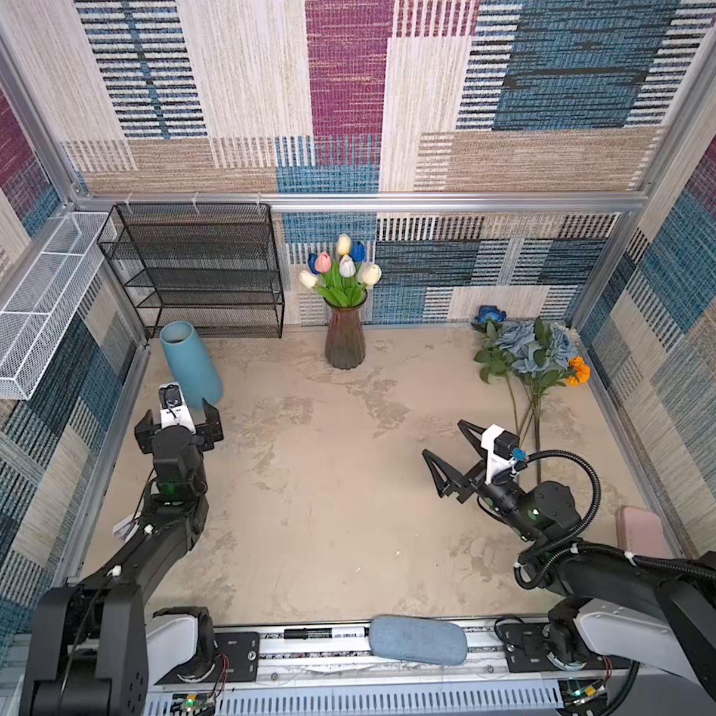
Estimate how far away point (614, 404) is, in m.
1.129
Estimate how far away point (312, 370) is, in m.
1.151
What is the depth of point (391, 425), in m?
1.038
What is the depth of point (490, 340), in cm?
116.3
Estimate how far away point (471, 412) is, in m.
1.066
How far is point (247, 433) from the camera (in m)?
1.031
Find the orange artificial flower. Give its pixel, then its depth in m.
(582, 373), 1.098 m
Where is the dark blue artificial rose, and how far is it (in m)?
(487, 313), 1.210 m
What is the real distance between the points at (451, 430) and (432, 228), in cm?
47.4
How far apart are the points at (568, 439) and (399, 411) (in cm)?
38.3
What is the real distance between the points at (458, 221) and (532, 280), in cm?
29.0
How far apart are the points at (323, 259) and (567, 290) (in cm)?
70.4
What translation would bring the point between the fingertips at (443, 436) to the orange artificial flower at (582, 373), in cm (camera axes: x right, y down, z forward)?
40.7, -10.7, 31.5
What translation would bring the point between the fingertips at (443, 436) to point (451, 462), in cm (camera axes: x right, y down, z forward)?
0.0, 3.3, -6.4
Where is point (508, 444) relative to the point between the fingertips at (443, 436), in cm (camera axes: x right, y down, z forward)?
6.6, -0.6, -12.8
